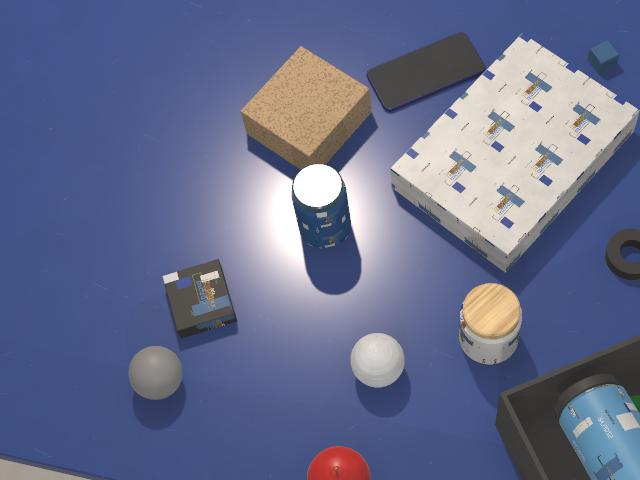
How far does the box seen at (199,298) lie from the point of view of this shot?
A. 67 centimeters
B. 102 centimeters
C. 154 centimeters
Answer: C. 154 centimeters
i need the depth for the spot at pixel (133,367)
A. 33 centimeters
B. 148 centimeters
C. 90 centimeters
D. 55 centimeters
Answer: B. 148 centimeters
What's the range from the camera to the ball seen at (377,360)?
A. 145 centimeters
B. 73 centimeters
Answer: A. 145 centimeters
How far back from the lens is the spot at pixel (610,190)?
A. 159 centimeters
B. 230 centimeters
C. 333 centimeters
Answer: A. 159 centimeters
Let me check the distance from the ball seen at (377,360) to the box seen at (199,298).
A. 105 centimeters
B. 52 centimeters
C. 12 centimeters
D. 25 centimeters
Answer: D. 25 centimeters
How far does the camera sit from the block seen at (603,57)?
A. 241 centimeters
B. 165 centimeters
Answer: B. 165 centimeters
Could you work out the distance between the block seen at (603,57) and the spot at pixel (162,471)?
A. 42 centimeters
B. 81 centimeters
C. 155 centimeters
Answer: B. 81 centimeters
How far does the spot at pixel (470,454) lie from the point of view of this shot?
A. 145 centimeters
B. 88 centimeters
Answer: A. 145 centimeters
